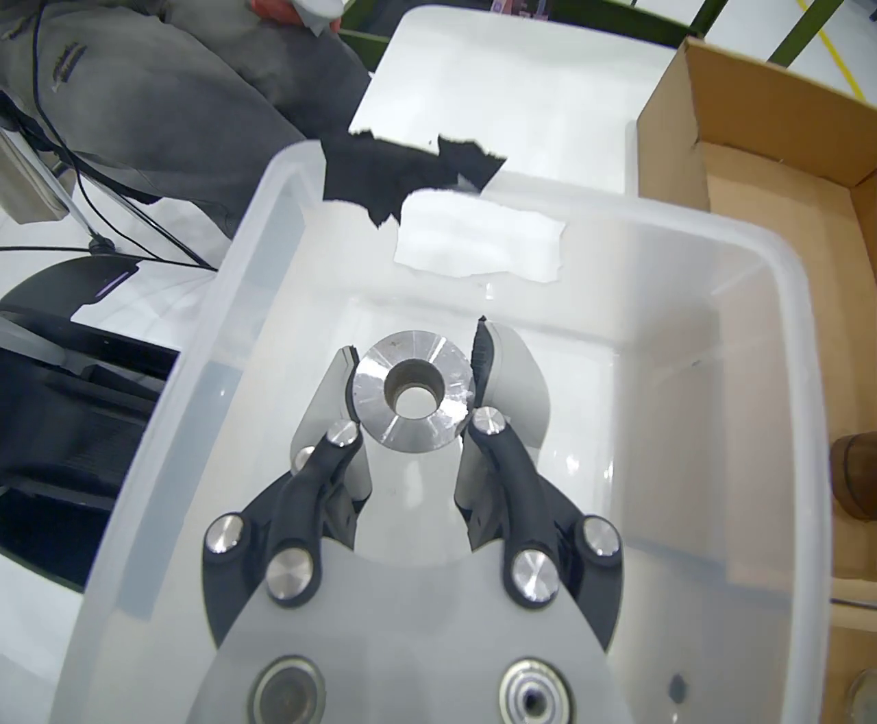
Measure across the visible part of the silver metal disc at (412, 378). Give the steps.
True size ~ 4.2 cm
Endpoints: (412, 330), (412, 452)
Size in the image = 452 - 330 = 122 px
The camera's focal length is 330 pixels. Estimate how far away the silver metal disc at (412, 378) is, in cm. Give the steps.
Depth = focal length * true size / size in the image = 330 * 4.2 / 122 = 11.4 cm
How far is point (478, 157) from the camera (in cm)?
11.1
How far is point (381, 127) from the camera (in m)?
0.260
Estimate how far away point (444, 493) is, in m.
0.174
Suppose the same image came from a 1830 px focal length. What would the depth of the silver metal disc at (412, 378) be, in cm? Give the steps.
Depth = focal length * true size / size in the image = 1830 * 4.2 / 122 = 63.0 cm
